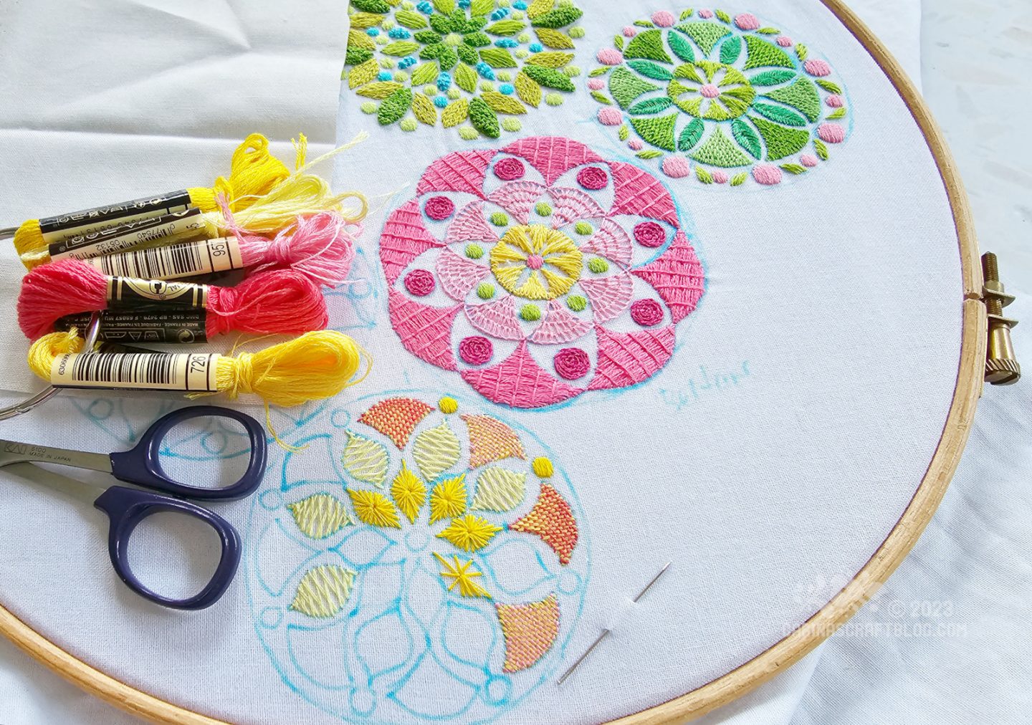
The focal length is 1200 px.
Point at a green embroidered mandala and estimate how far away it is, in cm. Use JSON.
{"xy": [719, 98], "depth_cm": 37.4}
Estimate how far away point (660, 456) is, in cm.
31.5
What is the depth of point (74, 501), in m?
0.301
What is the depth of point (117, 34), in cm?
37.6
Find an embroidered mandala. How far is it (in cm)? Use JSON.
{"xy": [541, 270], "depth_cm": 34.0}
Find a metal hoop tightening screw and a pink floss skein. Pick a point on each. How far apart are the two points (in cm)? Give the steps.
Metal hoop tightening screw: pixel (998, 327), depth: about 34.7 cm
Pink floss skein: pixel (222, 302), depth: about 31.6 cm
Offset across the image: about 21.7 cm
Depth offset = 34.7 - 31.6 = 3.1 cm
Straight-line distance = sqrt(offset across the image^2 + depth offset^2) = sqrt(21.7^2 + 3.1^2) = 21.9 cm
